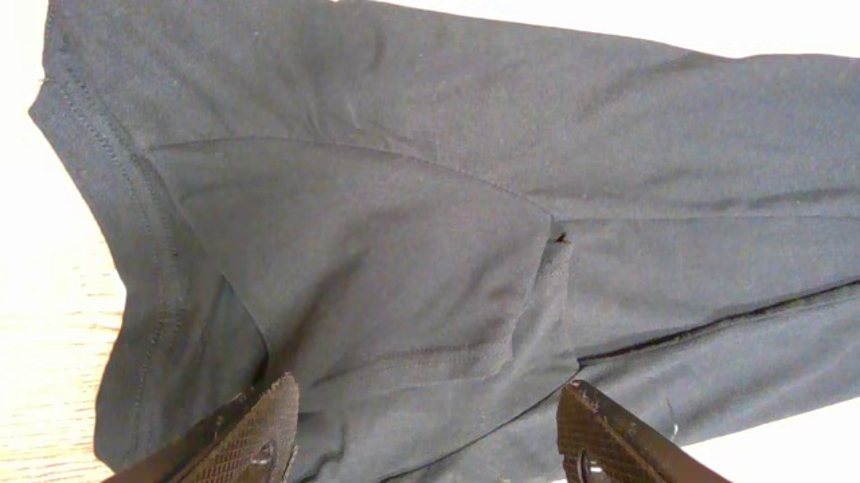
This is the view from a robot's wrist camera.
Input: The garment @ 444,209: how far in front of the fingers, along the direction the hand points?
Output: Approx. 5.9 in.
